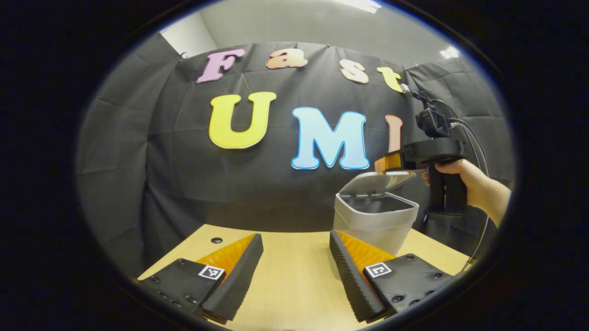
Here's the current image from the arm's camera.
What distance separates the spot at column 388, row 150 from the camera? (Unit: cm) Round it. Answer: 74 cm
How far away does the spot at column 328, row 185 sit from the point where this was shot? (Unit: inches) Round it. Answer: 28 in
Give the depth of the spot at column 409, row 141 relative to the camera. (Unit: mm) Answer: 752 mm
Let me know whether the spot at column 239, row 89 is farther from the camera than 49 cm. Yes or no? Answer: Yes
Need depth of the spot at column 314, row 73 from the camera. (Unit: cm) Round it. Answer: 70 cm
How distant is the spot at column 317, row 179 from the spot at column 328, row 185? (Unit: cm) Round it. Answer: 7 cm
